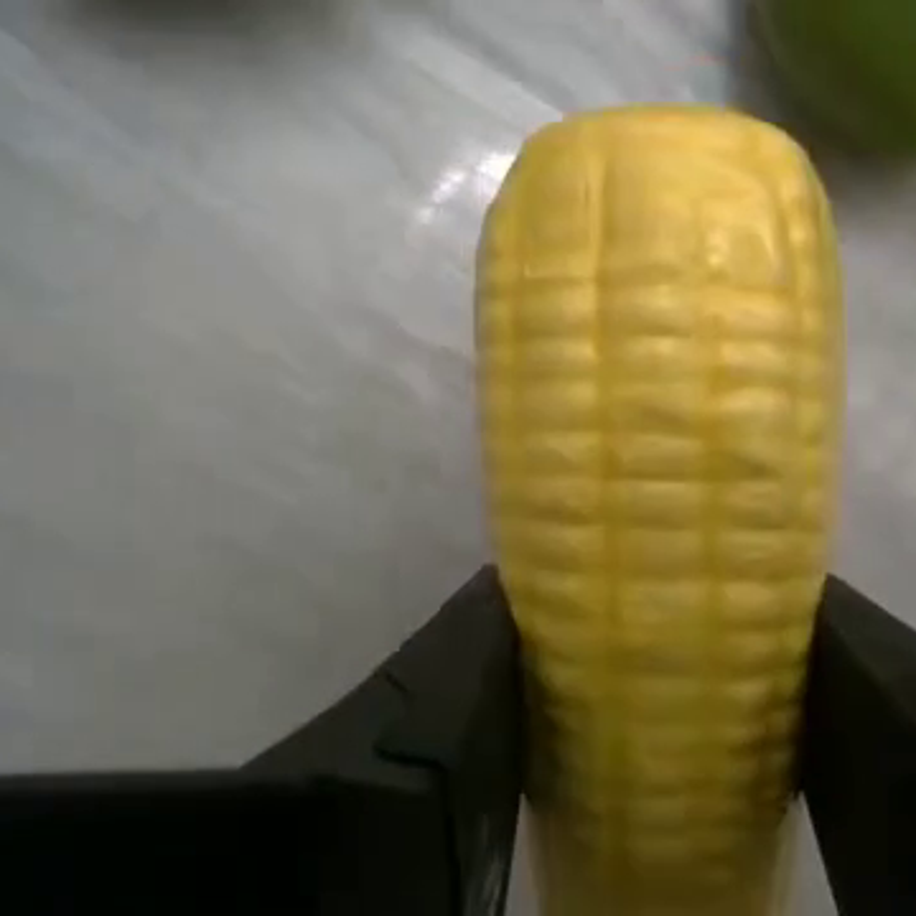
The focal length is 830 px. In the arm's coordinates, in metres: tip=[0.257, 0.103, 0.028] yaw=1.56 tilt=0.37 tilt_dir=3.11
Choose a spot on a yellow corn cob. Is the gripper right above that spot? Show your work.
Yellow corn cob: at (657, 382)
Going straight down, the gripper lands at: (646, 602)
Gap right in the picture ~ -0.003 m
Gap up in the picture ~ 0.025 m
Picture right, in the arm's axes = (cos(yaw), sin(yaw)) = (cos(1.56), sin(1.56)) = (0.011, 1.000)
Picture up, in the arm's axes = (-sin(yaw), cos(yaw)) = (-1.000, 0.011)
Move = gap right * picture right + gap up * picture up = -0.003 * (0.011, 1.000) + 0.025 * (-1.000, 0.011) = (-0.025, -0.003) m
New position = tip + move = (0.257, 0.103) + (-0.025, -0.003) = (0.232, 0.100) m
Length of the move = sqrt((-0.025)**2 + (-0.003)**2) = 0.025 m
Lined up (within 0.02 m)? 0.025 >= 0.02, so no
